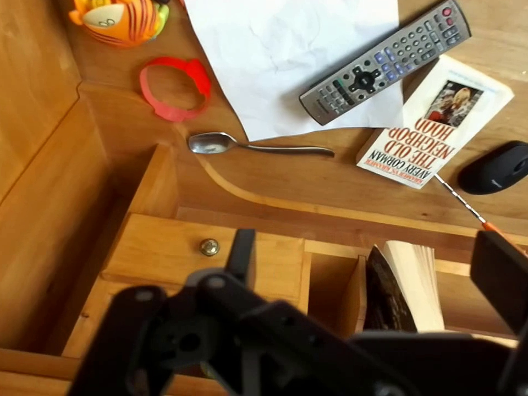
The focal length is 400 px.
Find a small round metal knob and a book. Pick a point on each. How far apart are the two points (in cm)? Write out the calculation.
Small round metal knob: at (209, 243), depth ≈ 43.6 cm
Book: at (458, 98), depth ≈ 46.7 cm
Gap in the image plane ≈ 32.7 cm
Depth gap = 46.7 - 43.6 = 3.1 cm
Total distance = √(gap in the image plane² + depth gap²) = √(32.7² + 3.1²) = 32.8 cm
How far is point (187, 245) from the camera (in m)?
0.448
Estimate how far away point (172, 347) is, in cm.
11.2
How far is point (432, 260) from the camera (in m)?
0.442
